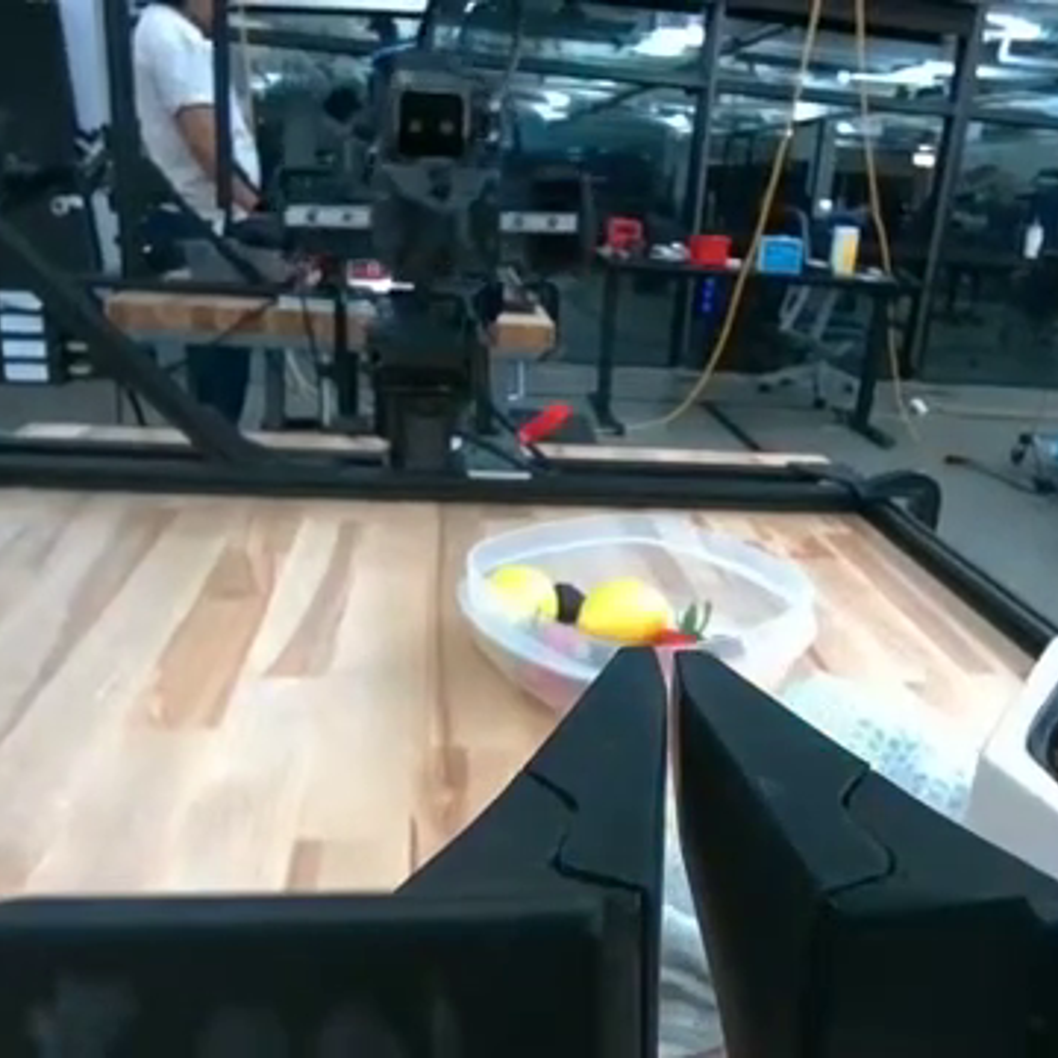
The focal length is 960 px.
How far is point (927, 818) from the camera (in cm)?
6.8
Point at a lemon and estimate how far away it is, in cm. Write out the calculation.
Pixel: (624, 615)
Edges: (580, 611), (668, 611)
Size in the image = 668 − 580 = 88 px
Physical size ≈ 4.6 cm
Distance = focal length × physical size ÷ size in the image = 960 × 4.6 ÷ 88 = 50.2 cm
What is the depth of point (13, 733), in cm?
41.1
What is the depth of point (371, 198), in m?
0.56
